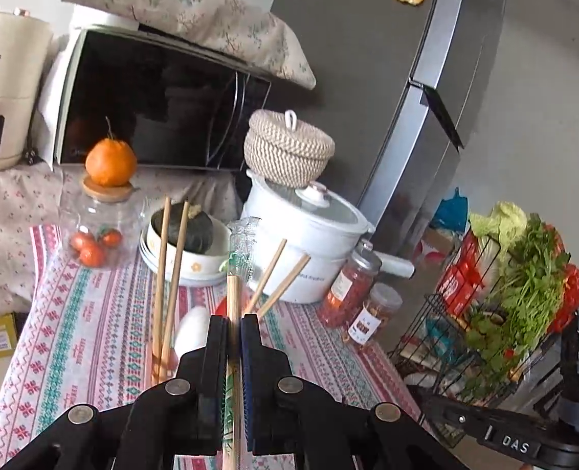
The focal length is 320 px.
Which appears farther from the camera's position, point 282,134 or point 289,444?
point 282,134

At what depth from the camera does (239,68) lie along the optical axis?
0.612 meters

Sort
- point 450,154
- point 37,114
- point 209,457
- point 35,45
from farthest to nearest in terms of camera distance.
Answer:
1. point 450,154
2. point 37,114
3. point 35,45
4. point 209,457

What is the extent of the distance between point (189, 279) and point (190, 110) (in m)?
0.354

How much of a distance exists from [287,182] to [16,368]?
20.53 inches

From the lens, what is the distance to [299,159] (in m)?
0.546

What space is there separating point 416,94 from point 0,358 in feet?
3.810

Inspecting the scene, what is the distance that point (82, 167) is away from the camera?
50.3 centimetres

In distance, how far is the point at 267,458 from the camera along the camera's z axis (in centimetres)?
28.9

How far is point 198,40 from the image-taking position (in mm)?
492

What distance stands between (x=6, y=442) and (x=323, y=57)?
1.044 m

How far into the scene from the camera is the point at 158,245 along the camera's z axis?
1.496ft

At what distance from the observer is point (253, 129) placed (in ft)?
1.793

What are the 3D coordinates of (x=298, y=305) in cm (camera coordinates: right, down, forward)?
(2.0, 13.5, 59.3)

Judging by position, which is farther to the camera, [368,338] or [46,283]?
[368,338]

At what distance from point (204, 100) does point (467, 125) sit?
3.733 ft

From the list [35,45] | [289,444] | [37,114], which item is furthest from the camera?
[37,114]

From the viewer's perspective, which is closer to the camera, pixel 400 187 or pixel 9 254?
pixel 9 254

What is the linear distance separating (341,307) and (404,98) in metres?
0.530

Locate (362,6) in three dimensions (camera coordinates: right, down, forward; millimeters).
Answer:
(243, -651, 712)

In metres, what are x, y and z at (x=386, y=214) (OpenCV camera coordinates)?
(0.258, -0.055, 0.804)

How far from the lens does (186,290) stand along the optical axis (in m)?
0.492

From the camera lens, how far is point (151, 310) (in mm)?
416
